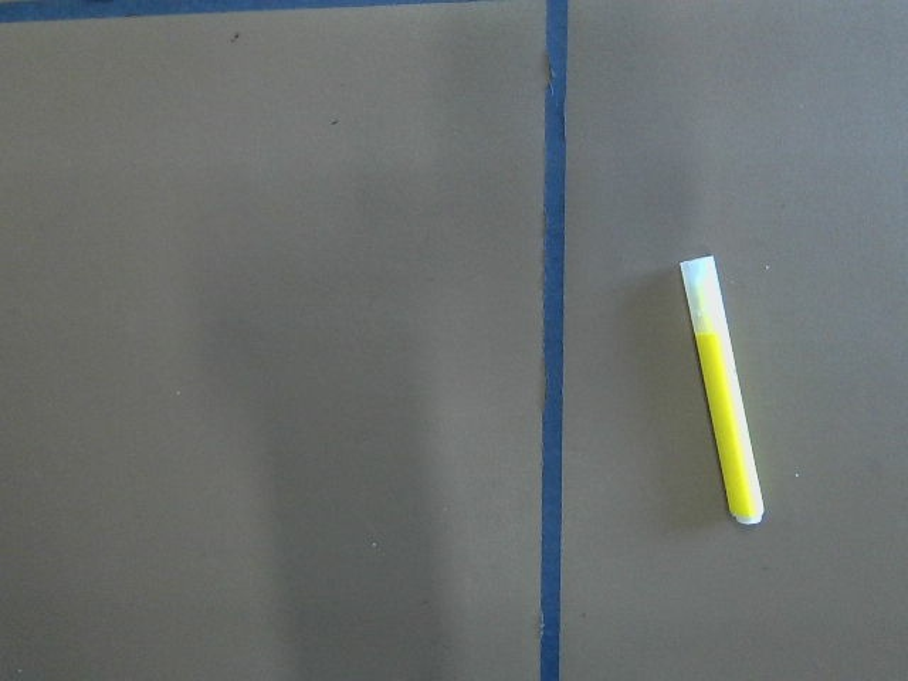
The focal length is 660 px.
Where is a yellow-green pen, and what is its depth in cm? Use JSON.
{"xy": [701, 277], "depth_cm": 31.8}
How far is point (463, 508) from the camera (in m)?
0.342
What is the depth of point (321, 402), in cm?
34.2
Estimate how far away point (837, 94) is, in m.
0.309
